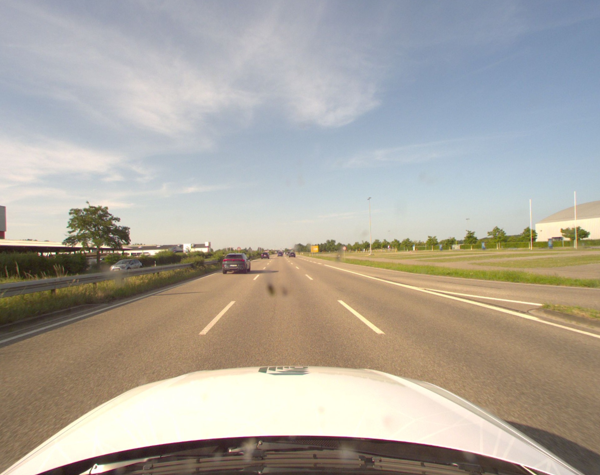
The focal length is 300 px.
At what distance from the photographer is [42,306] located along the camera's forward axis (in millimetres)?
6771

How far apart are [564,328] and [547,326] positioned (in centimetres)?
30

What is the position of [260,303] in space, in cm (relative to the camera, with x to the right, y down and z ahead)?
(-126, 201, 914)

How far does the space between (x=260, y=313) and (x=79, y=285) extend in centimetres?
631

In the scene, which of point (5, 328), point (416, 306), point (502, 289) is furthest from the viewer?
point (502, 289)

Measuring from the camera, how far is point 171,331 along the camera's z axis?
5.72m

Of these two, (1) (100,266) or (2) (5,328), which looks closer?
(2) (5,328)

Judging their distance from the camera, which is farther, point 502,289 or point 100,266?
point 100,266

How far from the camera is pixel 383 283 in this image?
48.8ft

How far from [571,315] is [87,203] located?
182ft

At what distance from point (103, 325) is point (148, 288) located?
6310mm

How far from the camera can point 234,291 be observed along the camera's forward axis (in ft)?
39.3

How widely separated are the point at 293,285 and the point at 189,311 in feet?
23.4

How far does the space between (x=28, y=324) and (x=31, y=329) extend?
0.50 meters

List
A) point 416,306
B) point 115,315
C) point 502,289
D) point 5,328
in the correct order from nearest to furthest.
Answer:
point 5,328, point 115,315, point 416,306, point 502,289

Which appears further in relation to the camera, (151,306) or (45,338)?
(151,306)

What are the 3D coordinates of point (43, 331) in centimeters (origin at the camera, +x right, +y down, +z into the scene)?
(-522, 188, 569)

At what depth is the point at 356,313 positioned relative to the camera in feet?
24.8

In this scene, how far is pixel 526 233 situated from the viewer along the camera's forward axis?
83.8 meters

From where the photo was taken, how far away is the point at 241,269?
21256mm

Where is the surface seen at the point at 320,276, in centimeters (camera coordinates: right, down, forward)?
(117, 251, 1933)

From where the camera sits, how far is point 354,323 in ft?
21.0

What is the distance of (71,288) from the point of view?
9.21 metres
